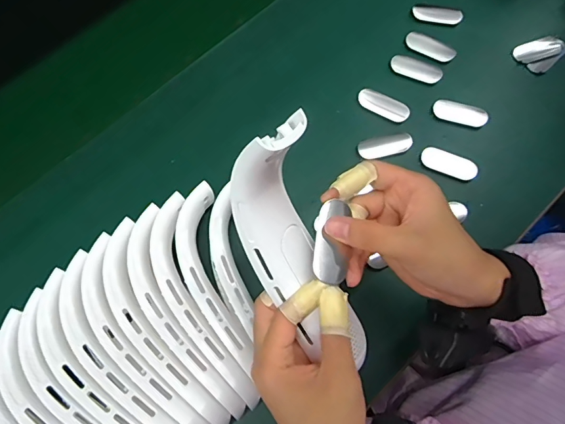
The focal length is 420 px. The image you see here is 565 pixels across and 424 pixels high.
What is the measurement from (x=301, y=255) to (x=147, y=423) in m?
0.185

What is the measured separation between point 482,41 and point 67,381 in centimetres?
55.2

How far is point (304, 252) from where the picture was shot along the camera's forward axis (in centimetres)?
28.9

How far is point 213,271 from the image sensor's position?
0.370 meters

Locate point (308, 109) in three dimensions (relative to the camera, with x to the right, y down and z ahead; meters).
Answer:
(0.030, -0.116, 0.476)

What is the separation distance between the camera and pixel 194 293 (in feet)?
1.182

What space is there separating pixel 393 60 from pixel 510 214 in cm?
21.2

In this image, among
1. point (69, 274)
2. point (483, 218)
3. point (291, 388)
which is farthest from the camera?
point (483, 218)

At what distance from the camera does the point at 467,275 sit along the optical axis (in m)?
0.281

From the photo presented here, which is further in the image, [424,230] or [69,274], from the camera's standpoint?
[69,274]

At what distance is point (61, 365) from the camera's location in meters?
0.344

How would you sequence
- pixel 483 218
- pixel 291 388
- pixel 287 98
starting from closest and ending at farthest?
pixel 291 388
pixel 483 218
pixel 287 98

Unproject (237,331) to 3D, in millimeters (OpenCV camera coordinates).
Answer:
(-38, 101, 354)

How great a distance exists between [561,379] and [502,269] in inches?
3.01

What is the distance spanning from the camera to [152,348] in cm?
34.7

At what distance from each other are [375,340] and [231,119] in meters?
0.298

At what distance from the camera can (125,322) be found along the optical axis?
0.354 metres

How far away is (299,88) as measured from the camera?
0.484 m

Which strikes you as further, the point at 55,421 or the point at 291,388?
the point at 55,421

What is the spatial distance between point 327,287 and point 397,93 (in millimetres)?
285

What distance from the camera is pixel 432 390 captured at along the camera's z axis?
0.372 meters

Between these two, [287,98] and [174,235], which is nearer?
[174,235]

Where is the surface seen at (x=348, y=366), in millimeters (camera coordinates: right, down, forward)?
(41, 95, 257)
